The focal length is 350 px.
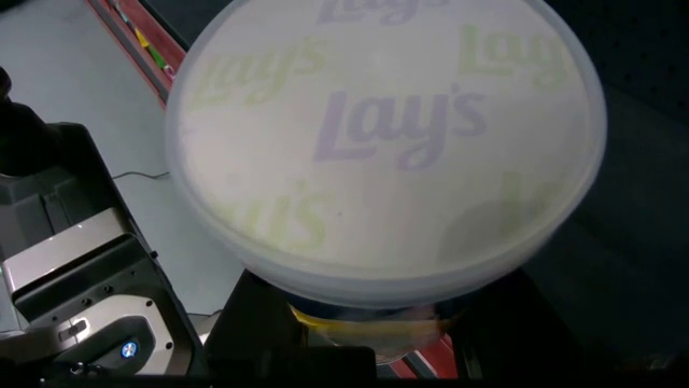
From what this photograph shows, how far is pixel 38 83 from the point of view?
165.9 centimetres

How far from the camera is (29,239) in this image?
0.46 meters

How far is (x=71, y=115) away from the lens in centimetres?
155.3

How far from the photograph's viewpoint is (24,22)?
1.88 m

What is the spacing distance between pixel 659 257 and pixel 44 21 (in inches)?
102.95

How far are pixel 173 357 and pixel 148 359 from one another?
4.3 centimetres

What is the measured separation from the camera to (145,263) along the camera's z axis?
47.9cm

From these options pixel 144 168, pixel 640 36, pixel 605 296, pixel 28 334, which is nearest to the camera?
pixel 605 296

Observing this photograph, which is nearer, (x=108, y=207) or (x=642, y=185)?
(x=642, y=185)

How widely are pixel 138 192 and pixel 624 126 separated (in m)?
1.51

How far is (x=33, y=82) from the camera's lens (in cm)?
166.6

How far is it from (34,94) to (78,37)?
38.0 centimetres

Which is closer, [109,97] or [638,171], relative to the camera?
[638,171]

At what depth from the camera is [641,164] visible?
0.954 feet

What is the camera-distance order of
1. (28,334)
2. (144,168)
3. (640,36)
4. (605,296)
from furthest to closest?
(144,168), (28,334), (640,36), (605,296)

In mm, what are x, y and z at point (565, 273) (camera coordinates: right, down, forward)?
(159, 56, 253)

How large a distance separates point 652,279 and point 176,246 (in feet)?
4.36

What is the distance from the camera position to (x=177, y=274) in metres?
1.24

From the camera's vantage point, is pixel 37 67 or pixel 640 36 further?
pixel 37 67

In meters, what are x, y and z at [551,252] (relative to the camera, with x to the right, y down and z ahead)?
(0.154, 0.042, 0.260)

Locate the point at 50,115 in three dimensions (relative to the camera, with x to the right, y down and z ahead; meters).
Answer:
(-1.309, -0.355, 1.563)

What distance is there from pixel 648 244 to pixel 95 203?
62.4 cm

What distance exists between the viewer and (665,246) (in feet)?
0.84
